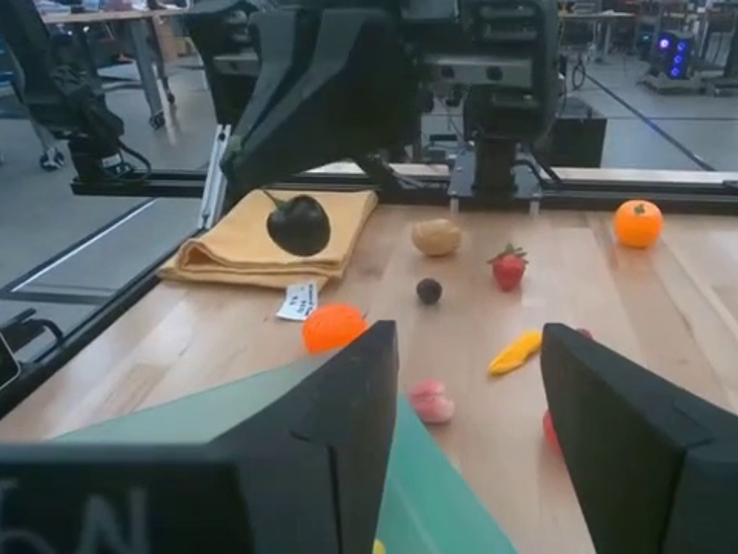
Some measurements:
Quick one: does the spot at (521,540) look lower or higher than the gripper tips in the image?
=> The spot at (521,540) is lower in the image.
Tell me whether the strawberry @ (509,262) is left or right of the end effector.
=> Going by the photo, right.
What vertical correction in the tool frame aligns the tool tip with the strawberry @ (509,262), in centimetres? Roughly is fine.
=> It's 11 centimetres down in the gripper's frame.
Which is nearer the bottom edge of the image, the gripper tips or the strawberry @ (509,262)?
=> The gripper tips are nearer the bottom of the image than the strawberry @ (509,262).
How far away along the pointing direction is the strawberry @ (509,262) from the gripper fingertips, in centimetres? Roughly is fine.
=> Estimated 37 centimetres.
